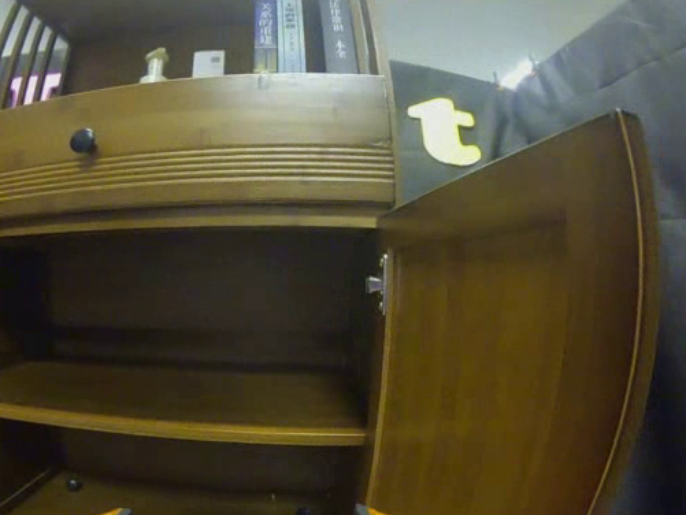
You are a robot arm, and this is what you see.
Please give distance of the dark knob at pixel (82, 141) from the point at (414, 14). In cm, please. 135.8
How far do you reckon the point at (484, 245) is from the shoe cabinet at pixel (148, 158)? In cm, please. 29.4
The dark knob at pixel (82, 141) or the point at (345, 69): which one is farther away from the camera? point at (345, 69)
